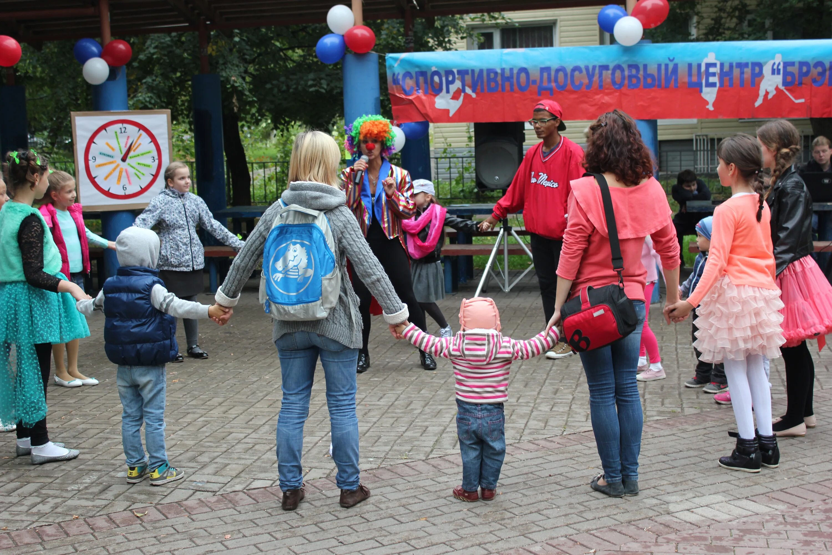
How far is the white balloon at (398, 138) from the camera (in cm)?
918.0
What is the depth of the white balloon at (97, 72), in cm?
965.6
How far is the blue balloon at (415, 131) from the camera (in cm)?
1061.7
